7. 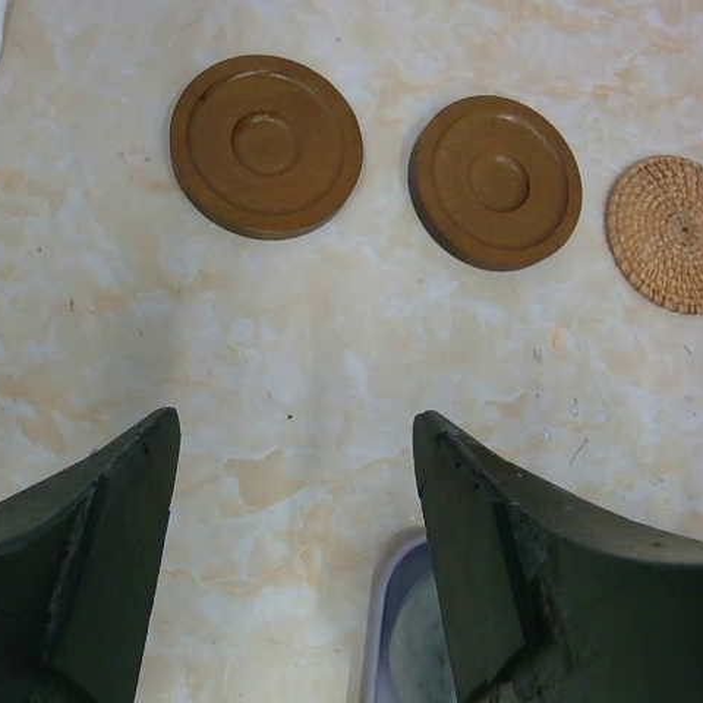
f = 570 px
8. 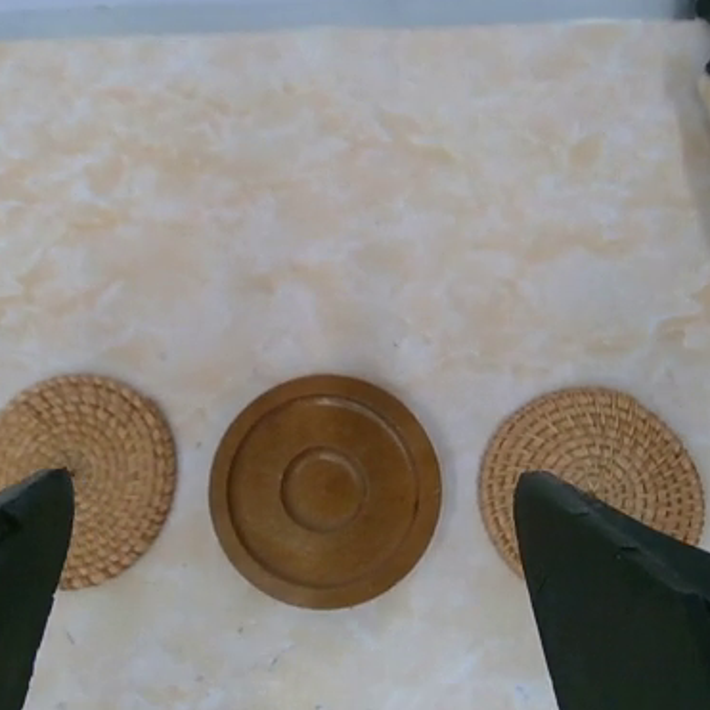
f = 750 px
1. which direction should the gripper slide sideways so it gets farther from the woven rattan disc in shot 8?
right
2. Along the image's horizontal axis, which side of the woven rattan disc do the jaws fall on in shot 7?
left
